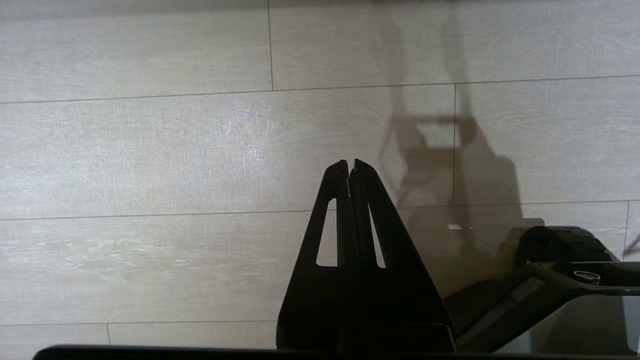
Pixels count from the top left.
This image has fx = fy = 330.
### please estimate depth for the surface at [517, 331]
31.1 cm or so.

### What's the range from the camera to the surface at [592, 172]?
52.2 cm, roughly.

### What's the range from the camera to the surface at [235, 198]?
54.7 cm.

